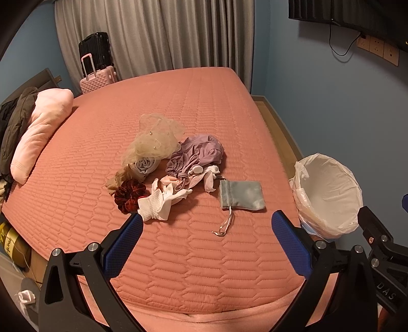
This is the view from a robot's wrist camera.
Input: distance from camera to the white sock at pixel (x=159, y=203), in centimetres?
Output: around 29.8 centimetres
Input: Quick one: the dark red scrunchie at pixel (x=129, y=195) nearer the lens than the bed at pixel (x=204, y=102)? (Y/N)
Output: Y
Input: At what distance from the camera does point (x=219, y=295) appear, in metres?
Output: around 0.200 metres
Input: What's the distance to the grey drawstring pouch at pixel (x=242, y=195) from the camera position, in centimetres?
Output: around 32.3 centimetres
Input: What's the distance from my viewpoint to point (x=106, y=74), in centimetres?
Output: around 121.3 centimetres
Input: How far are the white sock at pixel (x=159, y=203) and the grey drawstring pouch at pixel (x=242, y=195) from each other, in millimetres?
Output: around 172 millimetres
